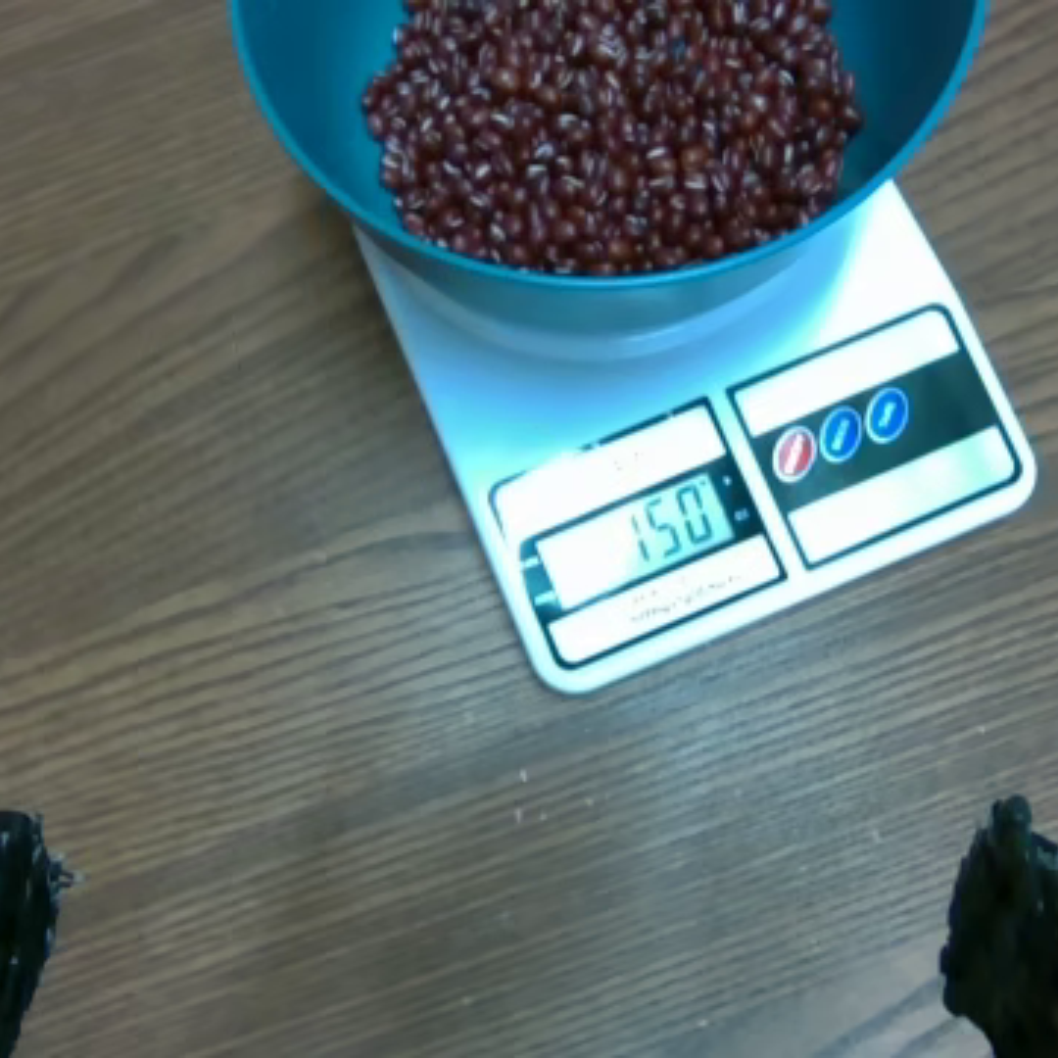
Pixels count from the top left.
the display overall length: 52 millimetres
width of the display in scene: 21 millimetres
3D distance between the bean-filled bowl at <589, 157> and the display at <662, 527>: 100 millimetres
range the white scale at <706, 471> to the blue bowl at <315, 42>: 152 millimetres
